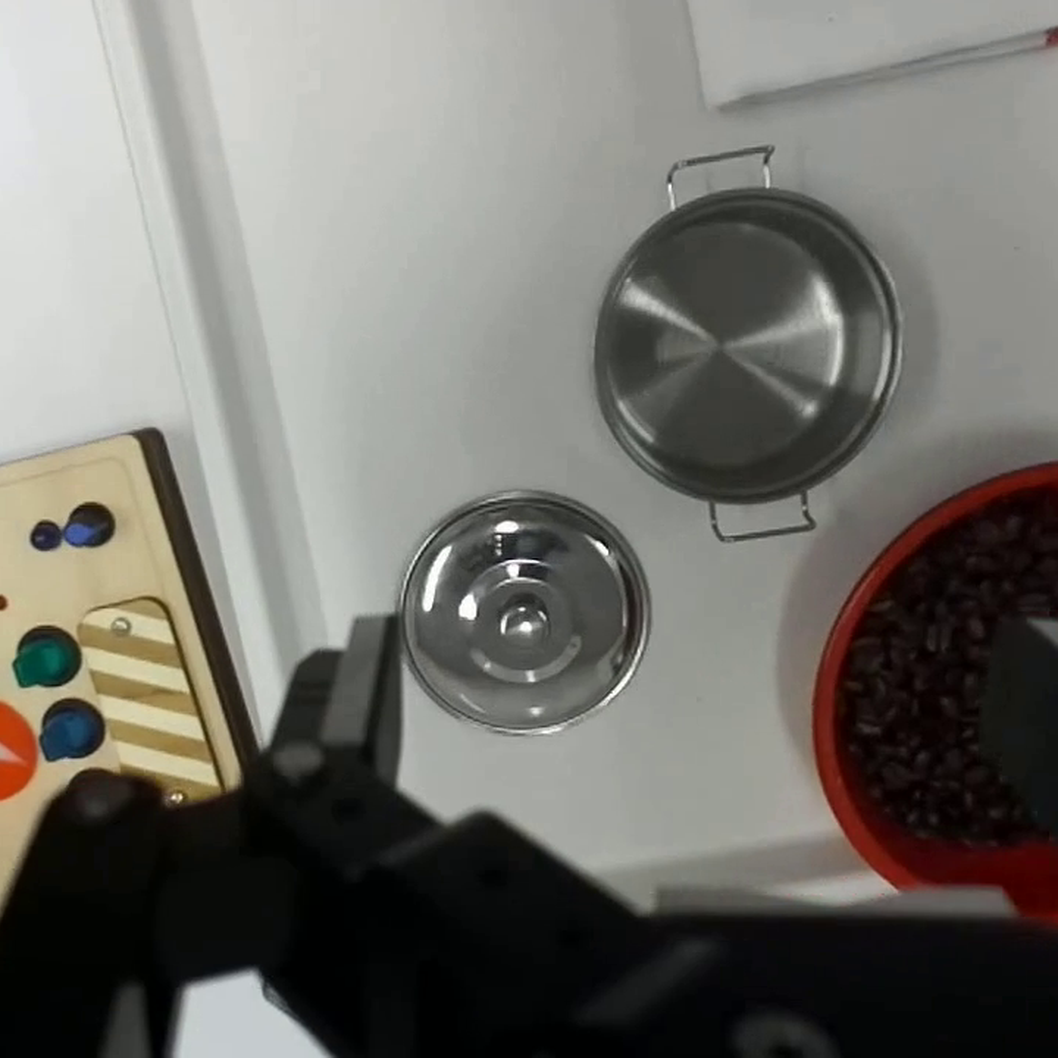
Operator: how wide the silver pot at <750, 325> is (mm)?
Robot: I'd estimate 101mm.
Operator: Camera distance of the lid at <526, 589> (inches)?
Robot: The depth is 15.6in.
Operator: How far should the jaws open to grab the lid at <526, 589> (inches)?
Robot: About 3.6in across.
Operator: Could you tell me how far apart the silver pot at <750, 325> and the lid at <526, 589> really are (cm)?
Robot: The distance is about 12.3cm.
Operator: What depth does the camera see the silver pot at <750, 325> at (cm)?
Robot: I'd estimate 37.3cm.
